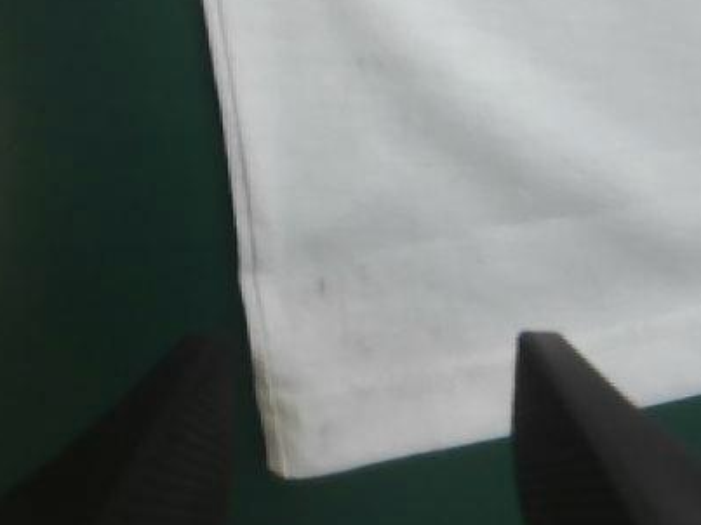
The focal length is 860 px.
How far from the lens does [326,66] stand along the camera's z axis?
189 mm

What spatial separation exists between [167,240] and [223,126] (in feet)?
0.095

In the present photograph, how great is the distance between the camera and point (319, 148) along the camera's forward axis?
191mm

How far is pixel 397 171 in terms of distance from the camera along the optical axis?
197 mm

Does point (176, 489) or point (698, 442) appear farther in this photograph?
point (698, 442)

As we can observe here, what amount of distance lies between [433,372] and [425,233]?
0.036m

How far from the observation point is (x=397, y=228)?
0.198m

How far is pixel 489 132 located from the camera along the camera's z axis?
0.198m

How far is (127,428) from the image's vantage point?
0.092m

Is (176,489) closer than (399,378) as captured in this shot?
Yes

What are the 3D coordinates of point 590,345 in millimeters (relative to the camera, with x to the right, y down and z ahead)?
(60, 20, 216)

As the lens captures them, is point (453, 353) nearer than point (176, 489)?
No

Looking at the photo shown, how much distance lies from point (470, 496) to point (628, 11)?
125mm

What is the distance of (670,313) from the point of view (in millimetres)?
217

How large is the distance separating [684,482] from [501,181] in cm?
12.6

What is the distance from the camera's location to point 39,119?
185 mm

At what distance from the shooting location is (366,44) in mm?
188

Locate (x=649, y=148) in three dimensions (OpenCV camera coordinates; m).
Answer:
(0.072, -0.027, 0.204)

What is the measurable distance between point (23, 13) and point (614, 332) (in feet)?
0.510

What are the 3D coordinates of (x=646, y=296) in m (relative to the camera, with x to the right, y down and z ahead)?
(0.073, 0.008, 0.215)

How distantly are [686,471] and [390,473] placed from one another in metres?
0.140
